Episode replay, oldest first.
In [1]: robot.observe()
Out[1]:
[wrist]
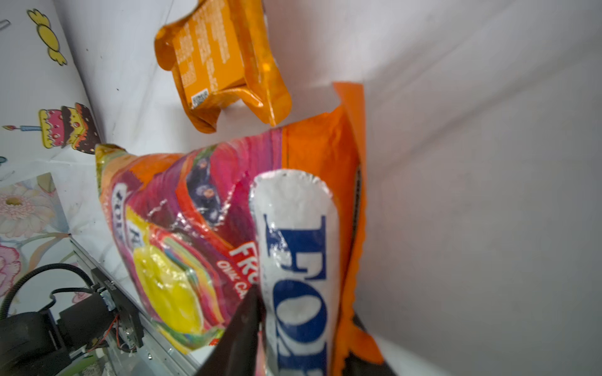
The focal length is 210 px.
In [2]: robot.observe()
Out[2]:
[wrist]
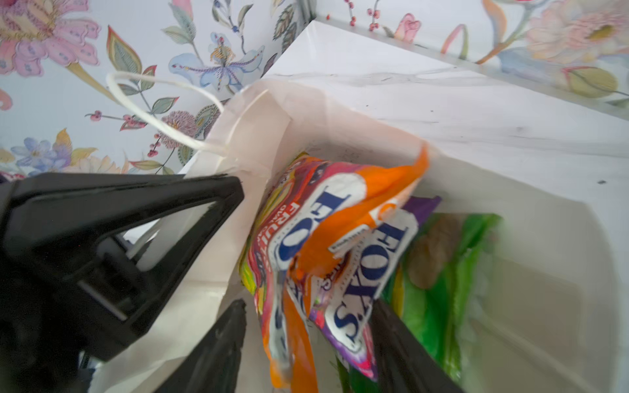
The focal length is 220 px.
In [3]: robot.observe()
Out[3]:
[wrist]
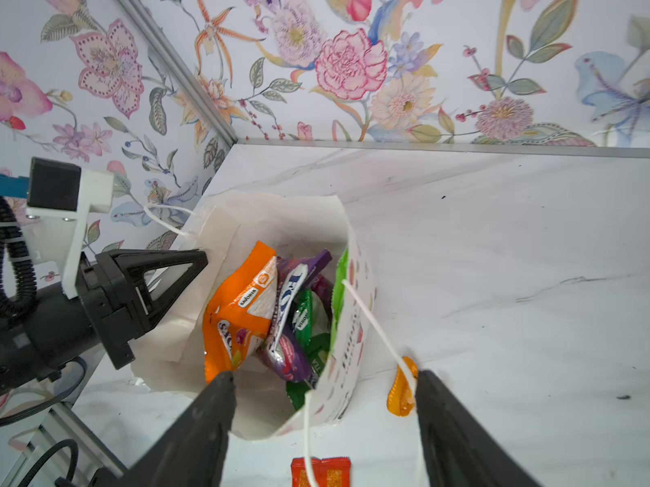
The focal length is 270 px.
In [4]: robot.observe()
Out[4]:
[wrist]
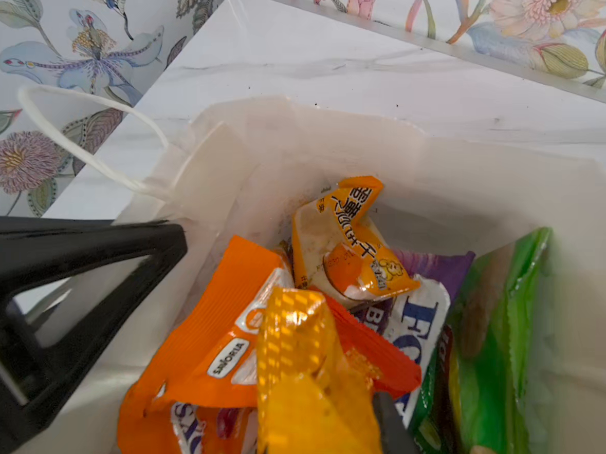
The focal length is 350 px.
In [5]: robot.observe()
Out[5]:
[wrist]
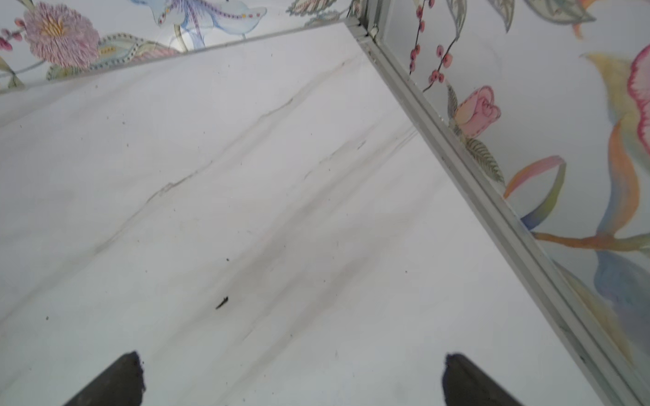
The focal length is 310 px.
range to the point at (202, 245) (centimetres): 28.5
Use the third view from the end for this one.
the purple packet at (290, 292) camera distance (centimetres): 26.8
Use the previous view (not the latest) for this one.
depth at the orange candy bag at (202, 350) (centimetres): 14.1
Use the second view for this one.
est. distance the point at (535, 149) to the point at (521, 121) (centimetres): 5.0
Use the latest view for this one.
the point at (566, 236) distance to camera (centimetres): 33.3
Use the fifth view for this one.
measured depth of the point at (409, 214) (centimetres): 31.7
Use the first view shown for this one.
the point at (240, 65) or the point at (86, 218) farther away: point at (86, 218)
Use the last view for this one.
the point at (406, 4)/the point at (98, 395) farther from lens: point at (406, 4)
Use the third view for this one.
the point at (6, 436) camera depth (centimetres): 54.1
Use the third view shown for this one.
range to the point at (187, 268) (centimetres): 27.9
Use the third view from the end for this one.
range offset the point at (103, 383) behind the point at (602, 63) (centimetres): 17.9
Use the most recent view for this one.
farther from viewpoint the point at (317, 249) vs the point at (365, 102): point at (365, 102)
